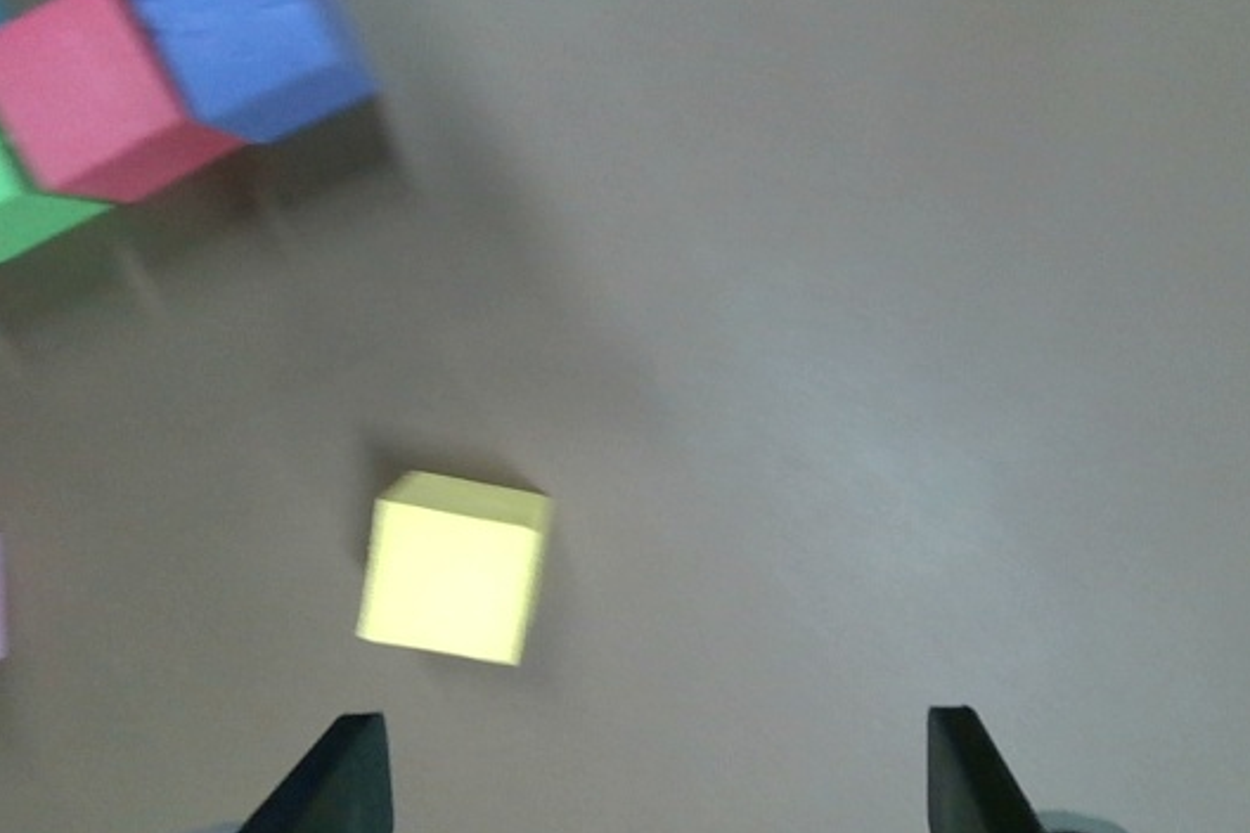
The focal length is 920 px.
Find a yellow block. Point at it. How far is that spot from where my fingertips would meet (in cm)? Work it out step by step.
Where the fingertips would meet: at (660, 720), depth ≈ 16.4 cm
Yellow block: at (455, 550), depth ≈ 37.2 cm
Forward = object depth − fingertip depth = 37.2 − 16.4 = 20.8 cm
Right of the fingertips ≈ -9.7 cm
Down from the fingertips ≈ 0.7 cm
Distance = √(forward² + right² + down²) = √(20.8² + (-9.7)² + 0.7²) = 23.0 cm
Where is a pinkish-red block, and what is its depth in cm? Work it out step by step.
Pixel: (69, 76)
Opposite edges: (15, 150), (157, 60)
Apparent size = √((157 − 15)² + (150 − 60)²) = 168 px
True size ≈ 6.4 cm
Depth = focal length × true size / apparent size = 920 × 6.4 / 168 = 35.0 cm
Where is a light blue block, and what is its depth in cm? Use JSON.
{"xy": [237, 10], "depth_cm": 34.5}
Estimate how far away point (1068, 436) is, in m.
0.45
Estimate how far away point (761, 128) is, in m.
0.42
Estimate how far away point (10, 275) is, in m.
0.41
